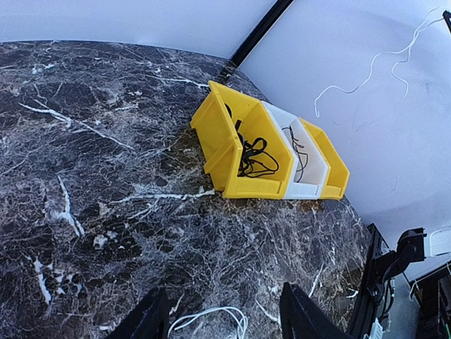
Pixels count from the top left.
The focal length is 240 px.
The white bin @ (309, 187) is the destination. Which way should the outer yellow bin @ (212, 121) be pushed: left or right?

right

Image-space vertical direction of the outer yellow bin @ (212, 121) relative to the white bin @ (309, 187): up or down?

up

